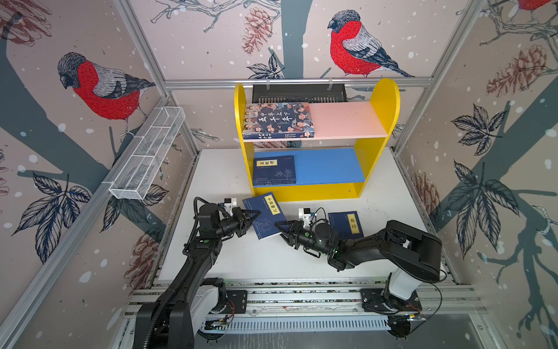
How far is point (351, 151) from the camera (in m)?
1.024
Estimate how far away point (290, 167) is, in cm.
93.3
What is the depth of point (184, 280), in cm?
48.6
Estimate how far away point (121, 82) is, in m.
0.741
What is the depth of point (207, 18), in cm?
77.6
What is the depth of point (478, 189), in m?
0.723
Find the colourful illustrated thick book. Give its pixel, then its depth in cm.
(263, 120), 72.3 cm
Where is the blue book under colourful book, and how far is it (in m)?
(271, 170), 0.928 m
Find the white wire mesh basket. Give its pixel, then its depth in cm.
(132, 181), 70.6 cm
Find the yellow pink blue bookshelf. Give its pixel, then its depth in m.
(347, 142), 1.252 m
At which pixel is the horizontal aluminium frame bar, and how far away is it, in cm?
(403, 81), 93.7 cm
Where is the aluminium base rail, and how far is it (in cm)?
(275, 308), 73.5 cm
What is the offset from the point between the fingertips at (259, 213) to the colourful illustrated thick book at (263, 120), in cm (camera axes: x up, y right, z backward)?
33.5, 2.2, 8.0
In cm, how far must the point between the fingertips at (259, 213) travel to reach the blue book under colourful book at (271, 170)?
20.7
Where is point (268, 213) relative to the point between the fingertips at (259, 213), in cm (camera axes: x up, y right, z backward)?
0.1, 3.2, 0.0
